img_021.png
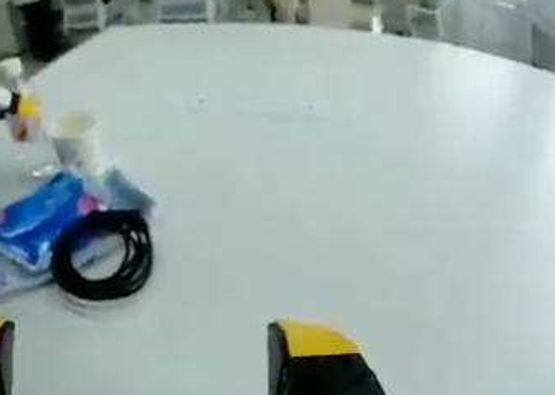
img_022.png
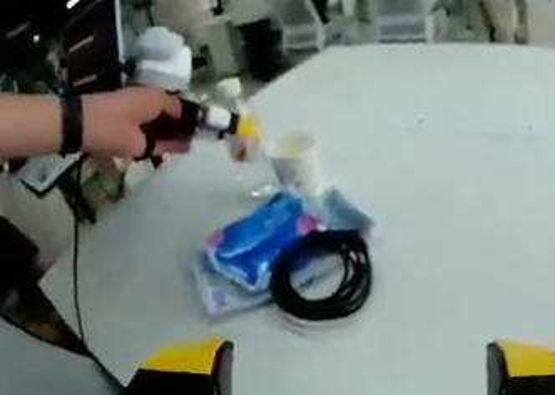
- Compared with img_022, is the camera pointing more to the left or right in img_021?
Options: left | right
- right
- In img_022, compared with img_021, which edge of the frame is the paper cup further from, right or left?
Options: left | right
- left
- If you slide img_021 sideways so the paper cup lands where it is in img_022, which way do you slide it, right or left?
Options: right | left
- right
